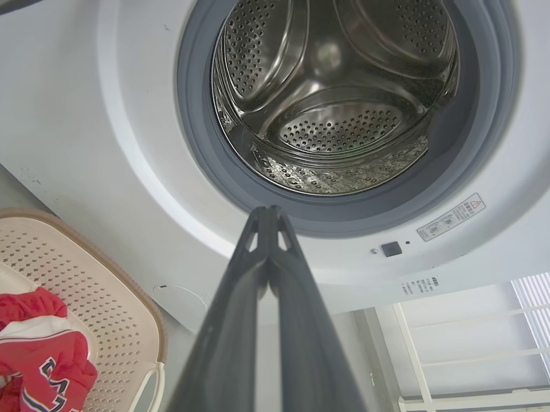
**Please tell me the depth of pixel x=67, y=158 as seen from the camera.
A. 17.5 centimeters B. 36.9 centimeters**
B

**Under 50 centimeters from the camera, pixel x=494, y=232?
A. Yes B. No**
A

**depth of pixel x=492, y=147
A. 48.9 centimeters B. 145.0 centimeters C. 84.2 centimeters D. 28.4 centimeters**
D

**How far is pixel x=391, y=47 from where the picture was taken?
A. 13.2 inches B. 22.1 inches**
B

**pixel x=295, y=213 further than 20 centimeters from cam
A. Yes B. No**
A

